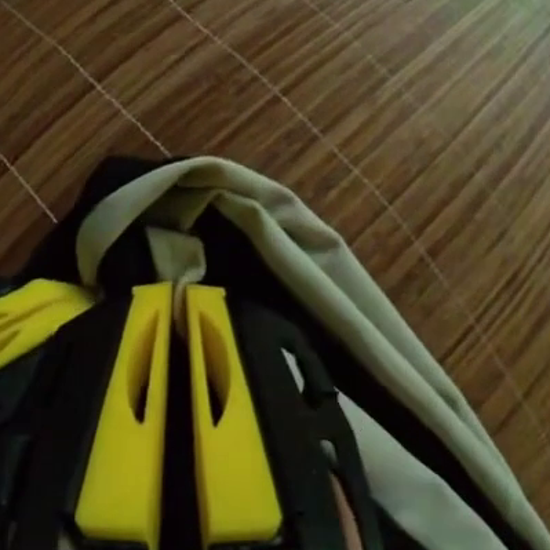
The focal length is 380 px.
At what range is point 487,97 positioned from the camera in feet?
0.691

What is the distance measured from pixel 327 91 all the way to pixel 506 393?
7.69 inches

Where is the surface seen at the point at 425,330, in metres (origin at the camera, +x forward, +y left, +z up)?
(0.196, -0.080, -0.027)

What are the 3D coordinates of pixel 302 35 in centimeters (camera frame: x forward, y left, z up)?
(19.5, -2.1, 13.4)

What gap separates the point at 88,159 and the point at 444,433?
22.4 centimetres

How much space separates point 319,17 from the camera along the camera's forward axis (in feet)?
0.649

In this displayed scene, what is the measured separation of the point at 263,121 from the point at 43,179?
0.386 ft

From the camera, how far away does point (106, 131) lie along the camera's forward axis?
0.580 feet

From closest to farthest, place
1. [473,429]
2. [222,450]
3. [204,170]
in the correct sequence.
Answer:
1. [222,450]
2. [204,170]
3. [473,429]

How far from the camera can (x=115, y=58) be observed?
0.588 feet

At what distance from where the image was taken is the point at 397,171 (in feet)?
0.651

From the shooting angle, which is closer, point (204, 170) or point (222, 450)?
point (222, 450)

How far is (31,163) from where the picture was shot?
16.9 cm

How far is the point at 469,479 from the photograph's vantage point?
0.178 metres

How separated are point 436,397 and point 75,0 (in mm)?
295

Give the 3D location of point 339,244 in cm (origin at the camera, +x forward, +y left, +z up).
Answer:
(17.9, -3.0, 1.4)

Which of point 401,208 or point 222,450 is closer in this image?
point 222,450

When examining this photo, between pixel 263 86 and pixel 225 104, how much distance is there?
0.023 metres

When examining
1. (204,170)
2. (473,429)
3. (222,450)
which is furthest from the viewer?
(473,429)

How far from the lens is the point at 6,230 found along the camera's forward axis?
0.165 m

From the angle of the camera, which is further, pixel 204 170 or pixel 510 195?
pixel 510 195

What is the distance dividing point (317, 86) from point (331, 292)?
0.365ft

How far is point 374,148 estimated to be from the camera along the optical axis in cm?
19.7
